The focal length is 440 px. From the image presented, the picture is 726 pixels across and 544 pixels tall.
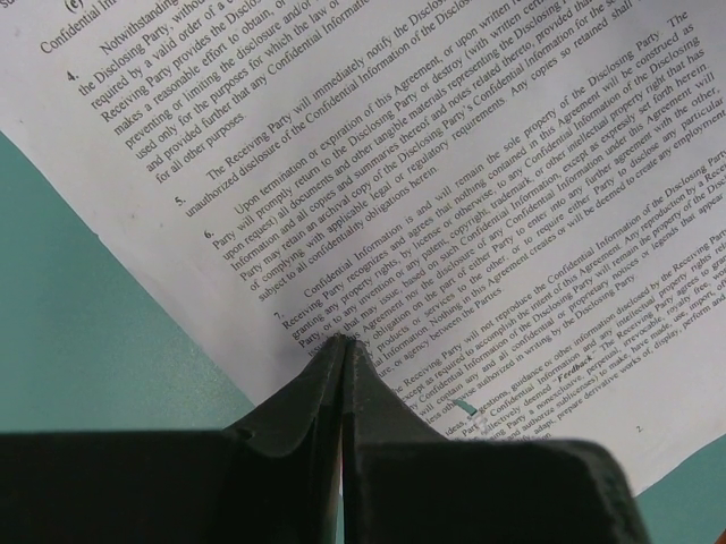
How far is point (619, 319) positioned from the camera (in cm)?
15.9

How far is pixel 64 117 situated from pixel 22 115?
1.1 cm

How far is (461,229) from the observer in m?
0.14

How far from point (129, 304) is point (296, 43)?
0.10 metres

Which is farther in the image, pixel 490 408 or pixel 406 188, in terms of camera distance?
pixel 490 408

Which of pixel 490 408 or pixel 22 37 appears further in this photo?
pixel 490 408

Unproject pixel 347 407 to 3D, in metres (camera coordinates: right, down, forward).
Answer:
(-0.005, 0.026, 0.088)

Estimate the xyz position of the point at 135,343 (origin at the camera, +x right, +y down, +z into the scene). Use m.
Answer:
(-0.077, 0.022, 0.144)

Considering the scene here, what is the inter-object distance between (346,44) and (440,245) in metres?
0.07

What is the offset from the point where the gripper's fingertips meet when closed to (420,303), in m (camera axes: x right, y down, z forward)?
(0.025, -0.015, 0.001)

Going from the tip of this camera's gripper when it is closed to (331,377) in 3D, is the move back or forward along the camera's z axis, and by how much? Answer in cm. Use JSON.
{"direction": "back", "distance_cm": 4.3}

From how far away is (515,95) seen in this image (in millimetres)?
137

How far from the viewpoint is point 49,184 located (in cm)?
12.9

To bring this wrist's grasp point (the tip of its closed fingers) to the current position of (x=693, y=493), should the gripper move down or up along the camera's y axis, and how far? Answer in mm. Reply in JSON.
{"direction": "down", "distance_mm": 67}

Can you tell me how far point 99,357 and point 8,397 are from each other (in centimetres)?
3.3

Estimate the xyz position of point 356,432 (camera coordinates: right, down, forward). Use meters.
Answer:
(-0.002, 0.026, 0.074)

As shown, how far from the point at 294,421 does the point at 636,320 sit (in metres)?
0.14

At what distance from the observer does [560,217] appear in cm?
14.7

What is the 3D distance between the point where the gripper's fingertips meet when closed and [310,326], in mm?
14

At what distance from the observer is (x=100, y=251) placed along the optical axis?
13.5 centimetres

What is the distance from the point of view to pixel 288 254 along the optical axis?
0.14 meters

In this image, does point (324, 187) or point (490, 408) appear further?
point (490, 408)

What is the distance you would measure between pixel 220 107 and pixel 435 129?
2.54 inches

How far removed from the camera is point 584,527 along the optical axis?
2.9cm

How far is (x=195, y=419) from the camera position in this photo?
15.3 cm
